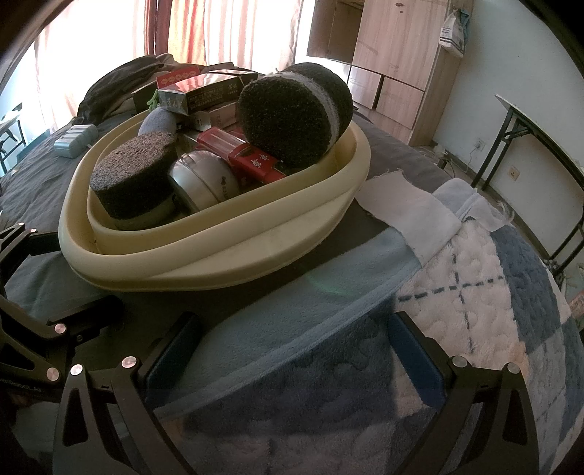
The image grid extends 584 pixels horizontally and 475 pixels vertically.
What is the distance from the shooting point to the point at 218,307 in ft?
0.347

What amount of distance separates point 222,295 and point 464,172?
6.512 feet

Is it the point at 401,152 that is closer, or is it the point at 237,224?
the point at 237,224

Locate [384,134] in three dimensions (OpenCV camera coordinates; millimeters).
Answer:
(117, -153, 250)

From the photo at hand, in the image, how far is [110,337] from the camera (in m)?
0.087

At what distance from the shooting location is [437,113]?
51.80 inches

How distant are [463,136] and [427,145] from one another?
0.398 meters

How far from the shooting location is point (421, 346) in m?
0.068

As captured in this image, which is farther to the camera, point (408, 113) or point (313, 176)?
point (408, 113)

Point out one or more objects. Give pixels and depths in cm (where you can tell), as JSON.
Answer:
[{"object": "folding table", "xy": [540, 132]}, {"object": "cream basin", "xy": [204, 263], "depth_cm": 7.9}, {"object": "light blue case", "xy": [75, 141]}, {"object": "upright dark foam cylinder", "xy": [131, 179]}, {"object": "white cloth", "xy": [402, 205]}]

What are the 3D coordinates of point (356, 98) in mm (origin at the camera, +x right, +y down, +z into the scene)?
(579, -1422, 1706)

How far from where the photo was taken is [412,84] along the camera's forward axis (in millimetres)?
1180

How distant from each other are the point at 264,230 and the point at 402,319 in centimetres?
7.0

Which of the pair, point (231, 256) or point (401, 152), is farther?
point (401, 152)

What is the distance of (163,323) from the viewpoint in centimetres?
9.8

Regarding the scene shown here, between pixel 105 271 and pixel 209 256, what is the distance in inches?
1.83

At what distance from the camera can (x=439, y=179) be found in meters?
0.195

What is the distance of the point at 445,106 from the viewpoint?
1247 mm
